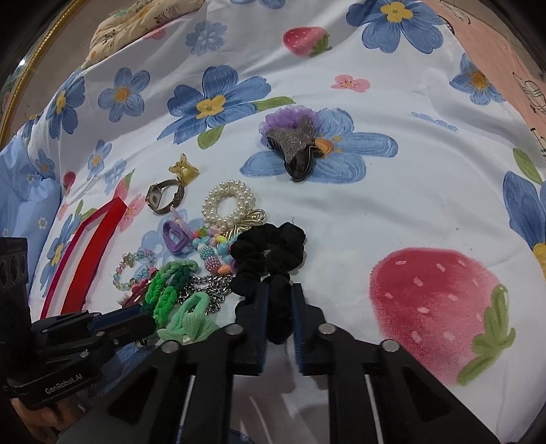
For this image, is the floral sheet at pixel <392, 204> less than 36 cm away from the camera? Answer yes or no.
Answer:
Yes
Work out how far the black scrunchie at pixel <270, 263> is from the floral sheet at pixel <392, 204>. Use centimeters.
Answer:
11.1 cm
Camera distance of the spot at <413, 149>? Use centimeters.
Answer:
18.7 cm
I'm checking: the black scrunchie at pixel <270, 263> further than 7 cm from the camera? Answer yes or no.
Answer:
Yes
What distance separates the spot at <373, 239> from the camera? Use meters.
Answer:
0.142 m
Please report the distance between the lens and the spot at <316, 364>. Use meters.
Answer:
0.064 m
